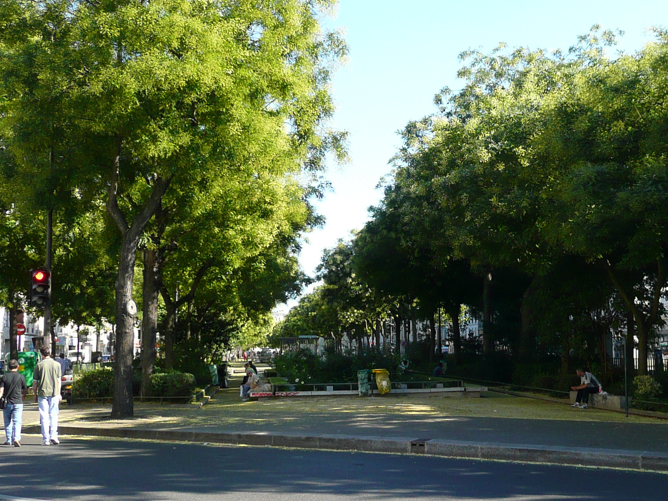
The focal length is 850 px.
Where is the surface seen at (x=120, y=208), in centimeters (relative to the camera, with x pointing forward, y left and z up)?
(2177, 519, 104)

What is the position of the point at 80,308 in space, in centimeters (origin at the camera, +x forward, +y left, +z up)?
(3629, 1022, -237)

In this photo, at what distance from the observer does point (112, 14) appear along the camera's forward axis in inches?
703

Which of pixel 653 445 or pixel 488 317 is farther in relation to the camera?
pixel 488 317

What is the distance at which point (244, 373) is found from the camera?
6927cm

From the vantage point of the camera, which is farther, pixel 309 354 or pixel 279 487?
pixel 309 354

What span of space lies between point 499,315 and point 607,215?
21.8 meters

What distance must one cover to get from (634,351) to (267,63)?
20.9 metres

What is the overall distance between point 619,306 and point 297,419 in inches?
528

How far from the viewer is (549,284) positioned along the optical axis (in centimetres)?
2671

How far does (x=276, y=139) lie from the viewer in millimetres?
19125

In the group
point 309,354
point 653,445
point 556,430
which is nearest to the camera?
point 653,445

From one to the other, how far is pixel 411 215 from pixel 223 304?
728 inches

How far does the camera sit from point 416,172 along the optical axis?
31.8 m

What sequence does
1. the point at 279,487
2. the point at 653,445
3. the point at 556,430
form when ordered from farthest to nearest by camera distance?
the point at 556,430 > the point at 653,445 > the point at 279,487

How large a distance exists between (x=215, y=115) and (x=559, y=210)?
7722 millimetres

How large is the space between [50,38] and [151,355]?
11222 mm

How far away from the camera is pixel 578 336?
2628 cm

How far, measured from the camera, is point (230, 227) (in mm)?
25489

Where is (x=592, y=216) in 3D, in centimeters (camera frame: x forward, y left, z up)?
(1612, -505, 67)

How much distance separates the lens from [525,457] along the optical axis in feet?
40.4

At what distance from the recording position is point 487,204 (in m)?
22.4

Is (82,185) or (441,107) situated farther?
(441,107)
